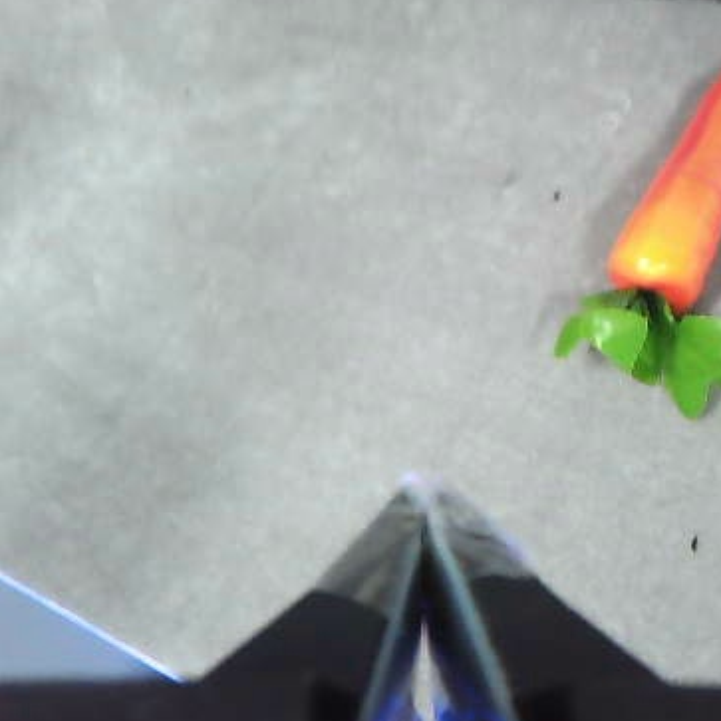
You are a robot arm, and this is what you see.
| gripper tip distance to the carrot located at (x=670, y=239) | 24.3 cm |
